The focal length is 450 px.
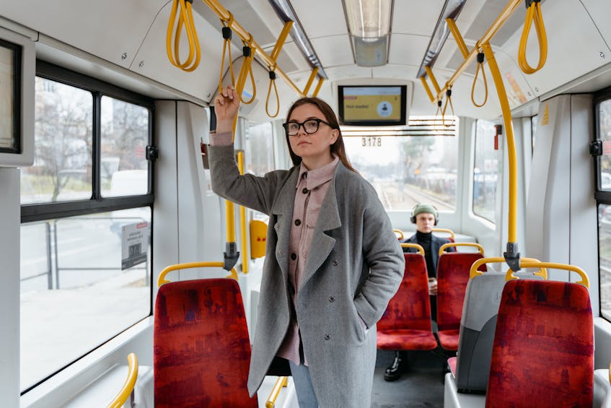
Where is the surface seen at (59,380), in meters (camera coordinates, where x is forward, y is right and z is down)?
(2.15, -1.17, 0.84)

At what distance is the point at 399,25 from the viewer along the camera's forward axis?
10.7 ft

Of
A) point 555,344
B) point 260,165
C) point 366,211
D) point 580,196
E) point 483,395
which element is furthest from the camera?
point 260,165

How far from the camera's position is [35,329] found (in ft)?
7.20

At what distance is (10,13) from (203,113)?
6.20ft

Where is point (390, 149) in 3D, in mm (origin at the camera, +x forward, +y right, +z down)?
(7324, 1380, -889)

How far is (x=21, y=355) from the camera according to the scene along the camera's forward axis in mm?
2111

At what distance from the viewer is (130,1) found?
2027 mm

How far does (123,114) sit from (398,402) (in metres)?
2.74

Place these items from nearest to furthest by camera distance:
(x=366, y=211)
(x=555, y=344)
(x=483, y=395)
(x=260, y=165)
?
(x=366, y=211) → (x=555, y=344) → (x=483, y=395) → (x=260, y=165)

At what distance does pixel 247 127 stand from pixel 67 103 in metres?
2.16

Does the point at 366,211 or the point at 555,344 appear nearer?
the point at 366,211

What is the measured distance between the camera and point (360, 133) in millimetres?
6523

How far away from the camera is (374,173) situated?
7.49 meters

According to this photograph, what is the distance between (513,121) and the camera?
4.39 m

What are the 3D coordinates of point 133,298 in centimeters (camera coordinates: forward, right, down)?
(306, -116, 64)

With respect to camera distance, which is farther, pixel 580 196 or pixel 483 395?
pixel 580 196

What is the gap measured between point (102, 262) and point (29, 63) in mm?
1350

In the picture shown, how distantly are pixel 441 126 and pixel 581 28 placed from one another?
438cm

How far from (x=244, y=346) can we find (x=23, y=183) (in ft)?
4.05

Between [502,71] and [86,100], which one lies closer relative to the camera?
[86,100]

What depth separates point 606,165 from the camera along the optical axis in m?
3.07

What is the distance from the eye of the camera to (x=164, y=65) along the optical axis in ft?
8.42
